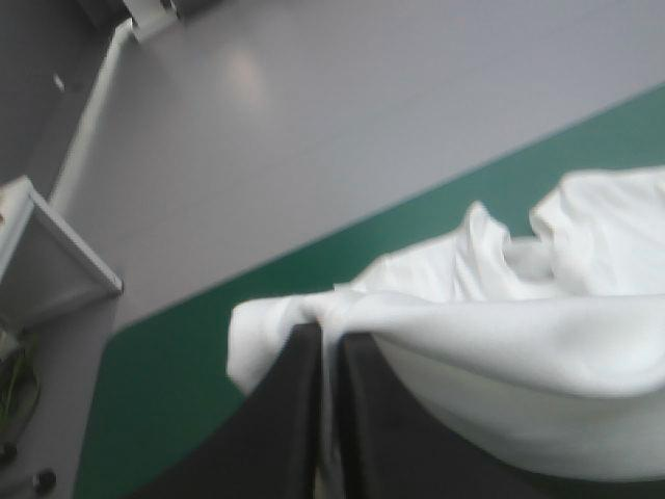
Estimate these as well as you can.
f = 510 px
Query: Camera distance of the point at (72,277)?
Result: Looks like 2164 millimeters.
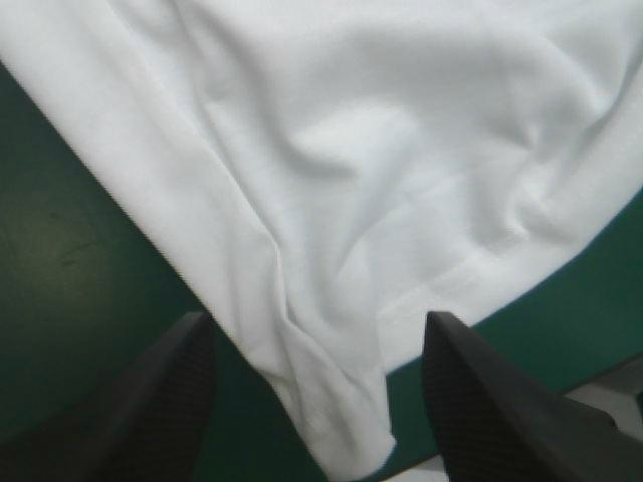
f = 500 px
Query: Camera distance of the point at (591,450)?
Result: Looks like 65 millimeters.
